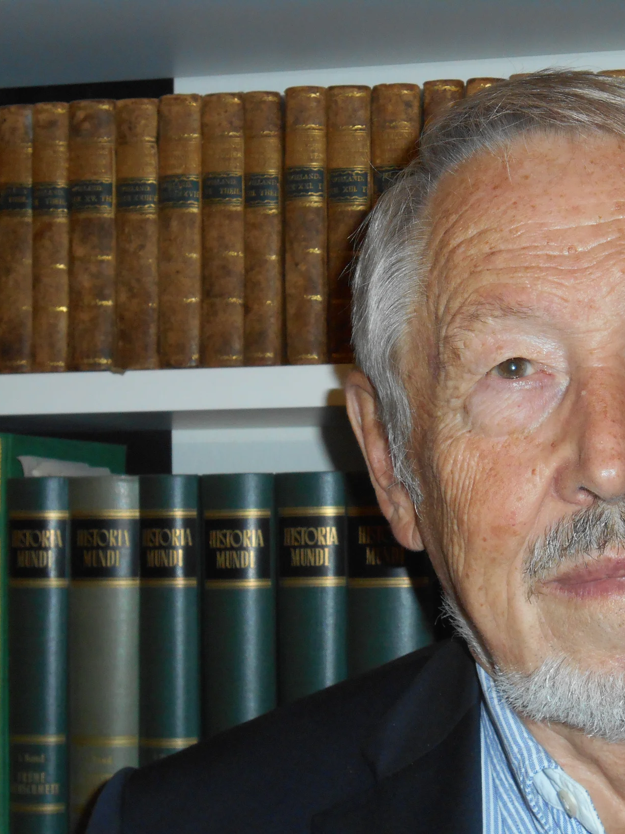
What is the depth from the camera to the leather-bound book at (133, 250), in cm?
108.0
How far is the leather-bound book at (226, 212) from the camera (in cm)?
107.1
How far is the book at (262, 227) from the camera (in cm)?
106.7
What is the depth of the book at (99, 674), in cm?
110.2
